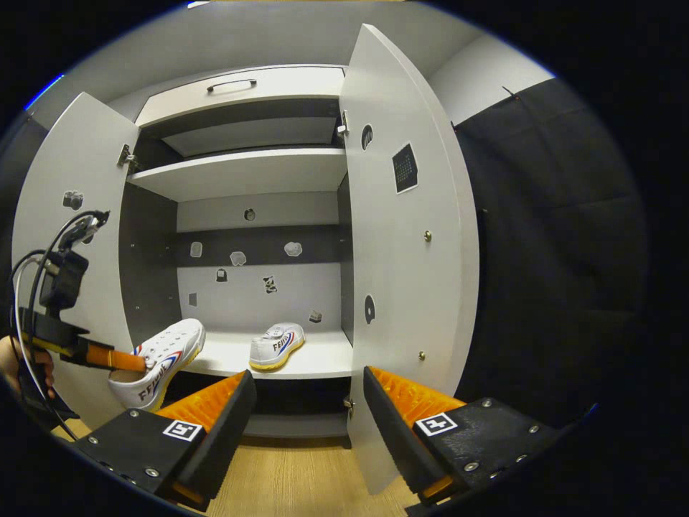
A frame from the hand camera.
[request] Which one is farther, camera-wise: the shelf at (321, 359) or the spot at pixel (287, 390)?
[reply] The spot at pixel (287, 390) is further.
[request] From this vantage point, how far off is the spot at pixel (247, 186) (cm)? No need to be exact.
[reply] 53 cm or so.
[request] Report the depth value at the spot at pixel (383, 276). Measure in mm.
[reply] Roughly 250 mm from the viewpoint.
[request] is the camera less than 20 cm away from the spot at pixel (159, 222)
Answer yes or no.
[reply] no
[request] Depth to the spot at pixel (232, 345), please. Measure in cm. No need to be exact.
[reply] 46 cm from the camera.
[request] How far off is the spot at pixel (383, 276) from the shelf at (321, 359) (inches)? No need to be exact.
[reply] Approximately 12 in.
